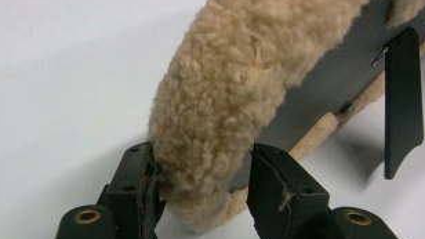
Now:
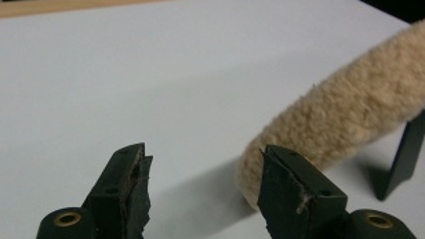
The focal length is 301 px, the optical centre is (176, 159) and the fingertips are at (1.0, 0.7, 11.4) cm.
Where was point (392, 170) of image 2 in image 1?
[387, 147]
